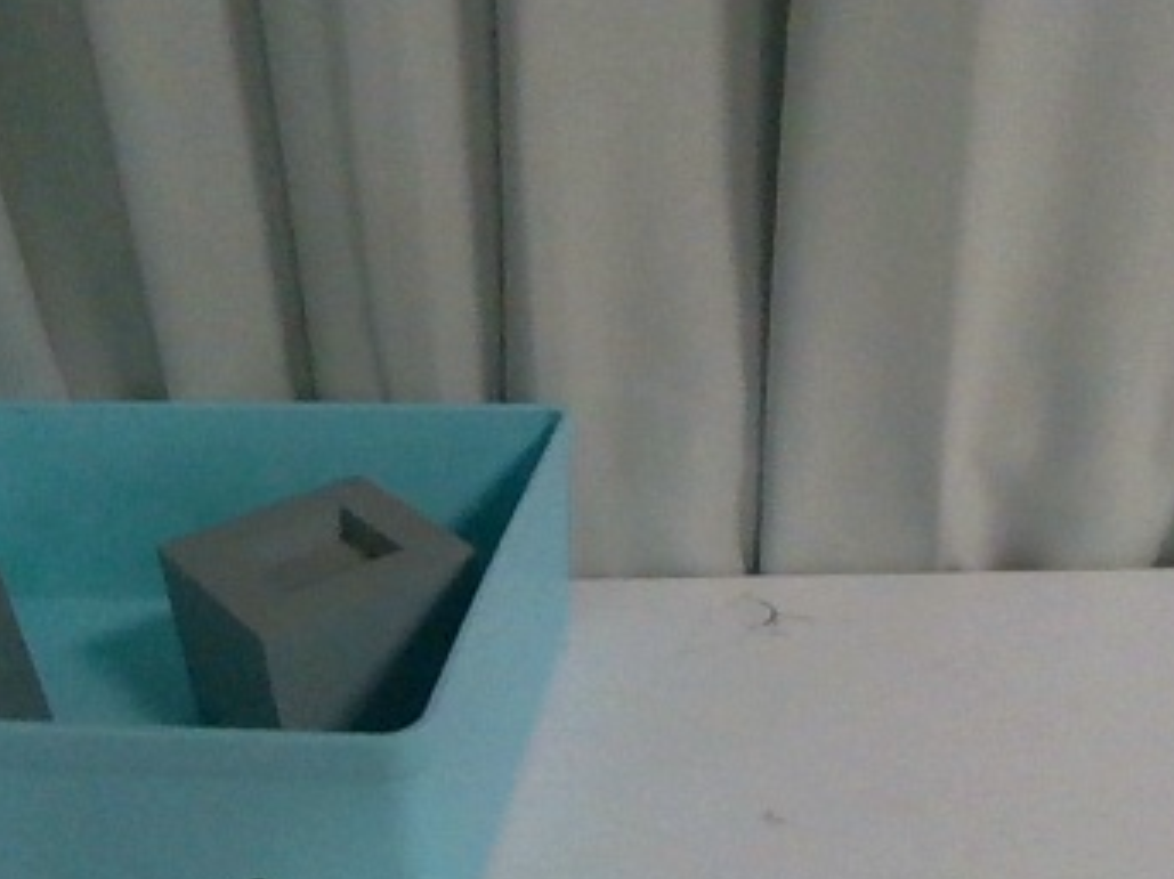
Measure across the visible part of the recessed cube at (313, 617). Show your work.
Actual size ≈ 11.2 cm
Endpoints: (186, 649), (458, 581)
Apparent size = sqrt((458 - 186)^2 + (649 - 581)^2) = 280 px
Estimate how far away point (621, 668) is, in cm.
59.6
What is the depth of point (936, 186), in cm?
54.0
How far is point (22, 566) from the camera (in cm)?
64.2
